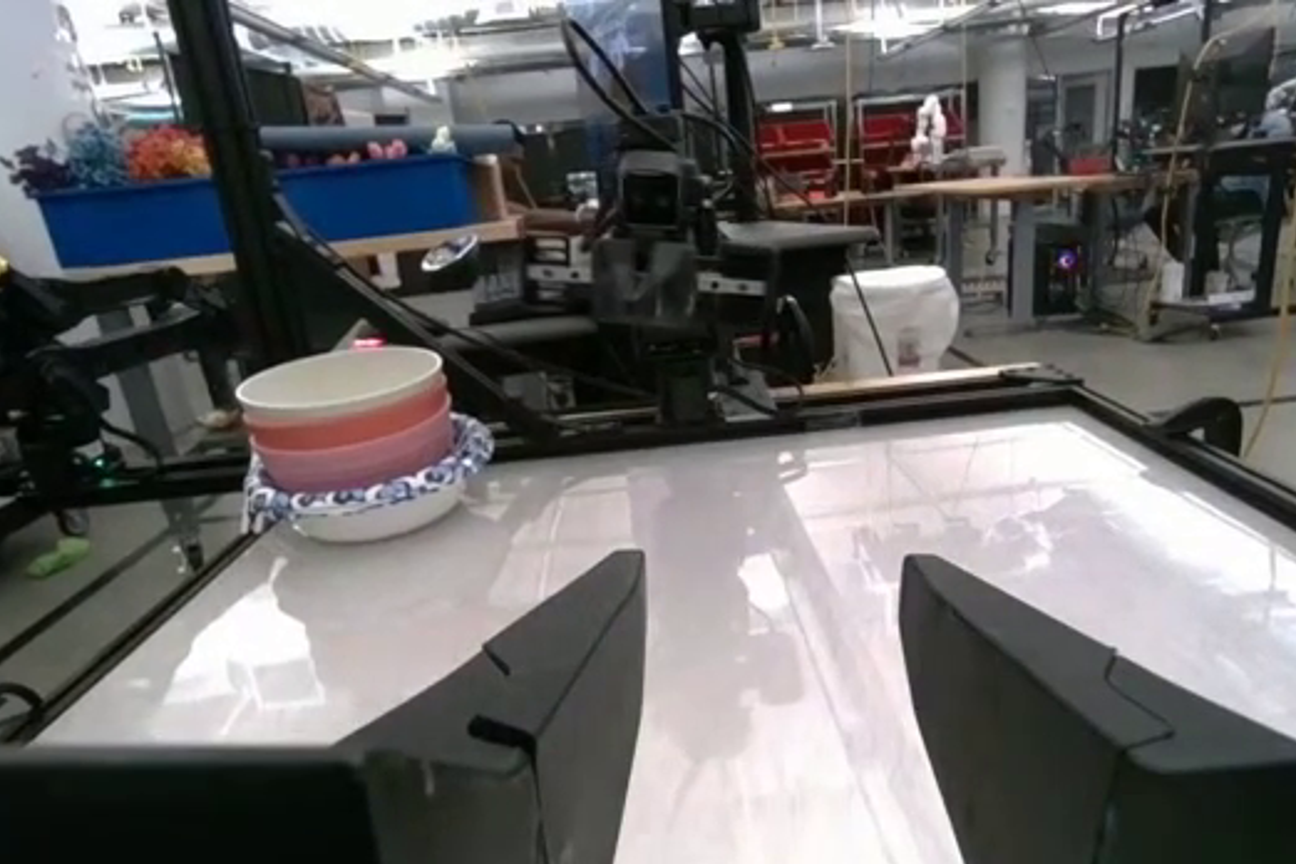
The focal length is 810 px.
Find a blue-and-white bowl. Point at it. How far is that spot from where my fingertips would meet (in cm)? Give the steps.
Where the fingertips would meet: pixel (769, 594), depth: about 10.9 cm
Blue-and-white bowl: pixel (383, 510), depth: about 62.9 cm
Forward = object depth - fingertip depth = 62.9 - 10.9 = 52.0 cm
Right of the fingertips: about -25.0 cm
Down from the fingertips: about 2.3 cm
Distance = sqrt(forward^2 + right^2 + down^2) = sqrt(52.0^2 + (-25.0)^2 + 2.3^2) = 57.7 cm
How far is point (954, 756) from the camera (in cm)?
8.8
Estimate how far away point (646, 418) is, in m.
0.860
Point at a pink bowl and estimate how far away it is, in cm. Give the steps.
Location: (351, 468)
Edges: (269, 472), (449, 437)
Span in pixels = sqrt((449 - 269)^2 + (472 - 437)^2) = 183 px
Actual span: about 13.8 cm
Depth = focal length * actual span / span in pixels = 810 * 13.8 / 183 = 61.1 cm
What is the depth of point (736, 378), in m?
0.872
